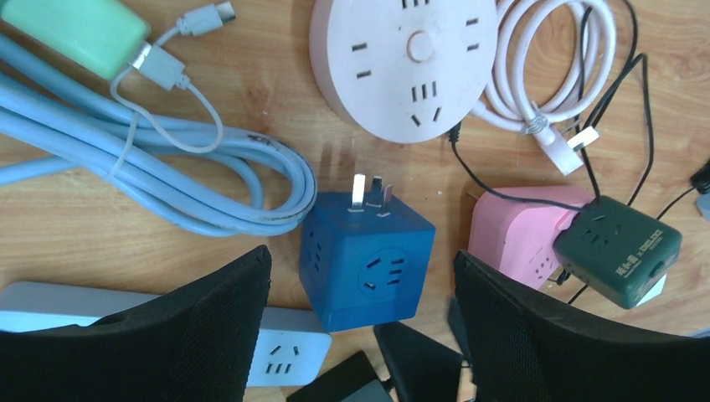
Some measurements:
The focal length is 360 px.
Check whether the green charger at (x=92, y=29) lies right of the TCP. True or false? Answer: false
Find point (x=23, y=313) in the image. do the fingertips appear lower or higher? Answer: higher
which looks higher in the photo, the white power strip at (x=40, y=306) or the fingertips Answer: the fingertips
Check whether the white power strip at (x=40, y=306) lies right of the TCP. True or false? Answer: false
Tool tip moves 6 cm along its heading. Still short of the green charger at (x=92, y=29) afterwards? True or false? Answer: false
